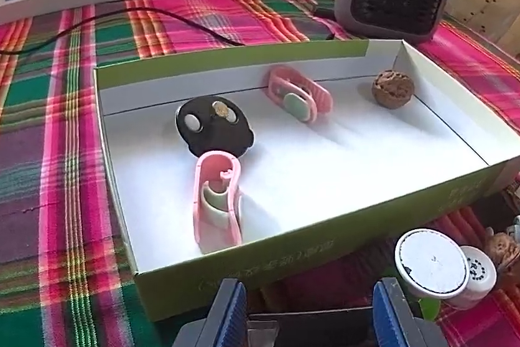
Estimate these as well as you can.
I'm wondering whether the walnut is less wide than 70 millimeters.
Yes.

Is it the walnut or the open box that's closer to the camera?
That would be the open box.

